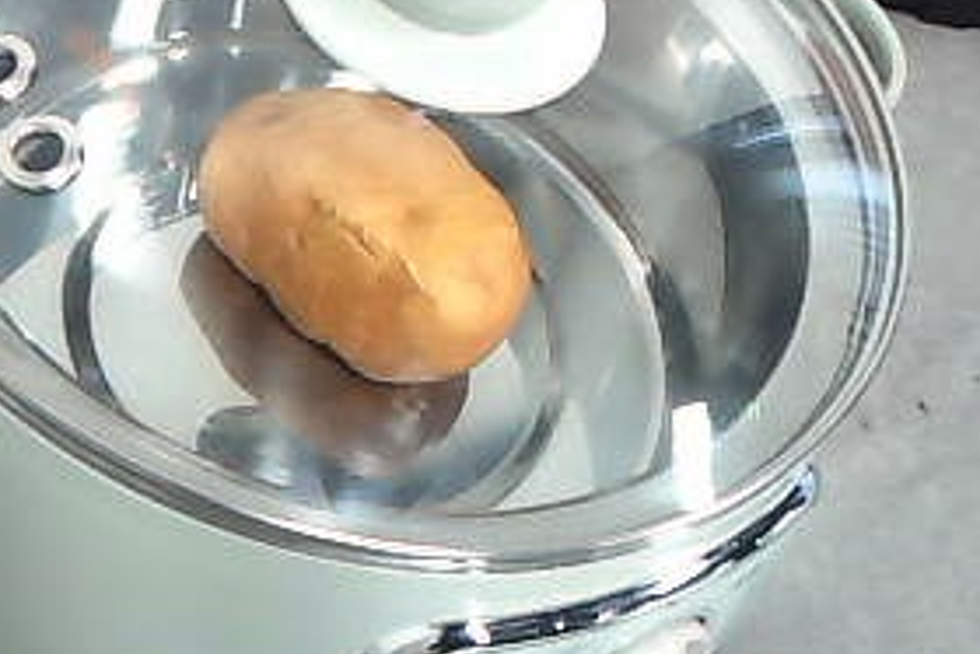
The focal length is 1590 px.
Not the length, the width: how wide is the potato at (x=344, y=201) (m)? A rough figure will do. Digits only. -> 0.06
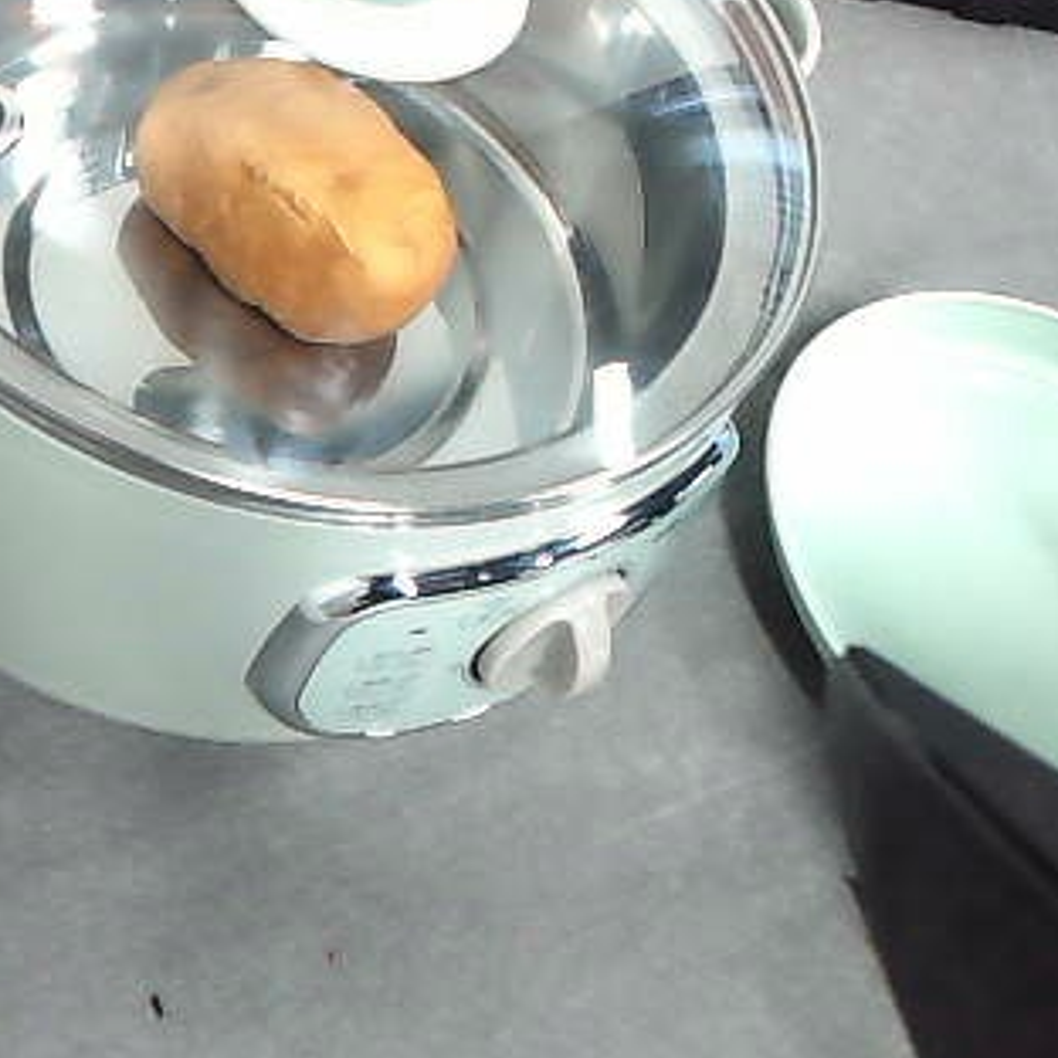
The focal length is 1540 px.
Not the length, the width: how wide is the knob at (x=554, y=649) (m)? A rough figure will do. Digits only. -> 0.03
